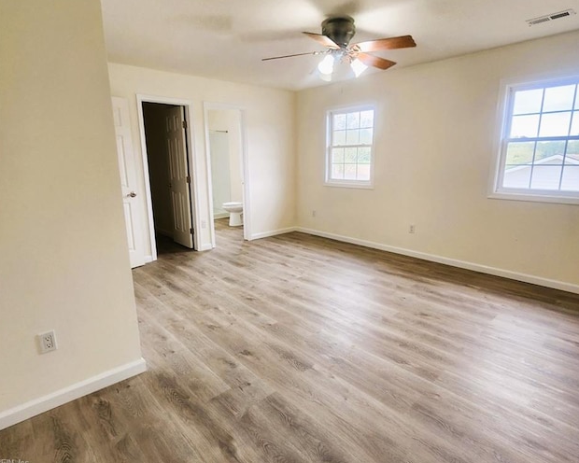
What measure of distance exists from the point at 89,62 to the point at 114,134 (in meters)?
0.37

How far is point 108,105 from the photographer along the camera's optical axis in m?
1.76

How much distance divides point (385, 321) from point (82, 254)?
228 cm

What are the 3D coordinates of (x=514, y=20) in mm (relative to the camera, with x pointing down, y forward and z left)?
(-1780, 2660, -1891)

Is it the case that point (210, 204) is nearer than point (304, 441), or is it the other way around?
point (304, 441)

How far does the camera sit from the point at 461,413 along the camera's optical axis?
5.73ft

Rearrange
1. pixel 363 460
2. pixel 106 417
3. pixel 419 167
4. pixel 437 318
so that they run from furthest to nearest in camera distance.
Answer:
pixel 419 167 → pixel 437 318 → pixel 106 417 → pixel 363 460

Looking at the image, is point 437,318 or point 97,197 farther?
point 437,318

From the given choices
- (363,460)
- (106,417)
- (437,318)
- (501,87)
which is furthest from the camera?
(501,87)

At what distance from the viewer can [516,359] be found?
2205 mm

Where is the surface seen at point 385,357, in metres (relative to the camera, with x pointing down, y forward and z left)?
(0.89, 2.24, -0.67)

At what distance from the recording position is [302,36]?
2998 millimetres

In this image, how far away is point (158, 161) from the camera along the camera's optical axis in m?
5.56

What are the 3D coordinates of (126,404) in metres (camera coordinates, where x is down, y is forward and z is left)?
(0.99, 1.85, 0.93)

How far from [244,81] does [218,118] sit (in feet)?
8.79

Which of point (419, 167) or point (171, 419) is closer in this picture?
point (171, 419)

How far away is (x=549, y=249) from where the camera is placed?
10.9 ft

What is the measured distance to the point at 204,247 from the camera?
16.3ft

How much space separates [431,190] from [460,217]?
1.61 feet

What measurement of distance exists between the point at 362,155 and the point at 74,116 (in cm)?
400

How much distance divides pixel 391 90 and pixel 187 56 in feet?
8.70

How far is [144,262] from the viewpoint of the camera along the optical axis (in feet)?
14.1

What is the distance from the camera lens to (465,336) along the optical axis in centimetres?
249
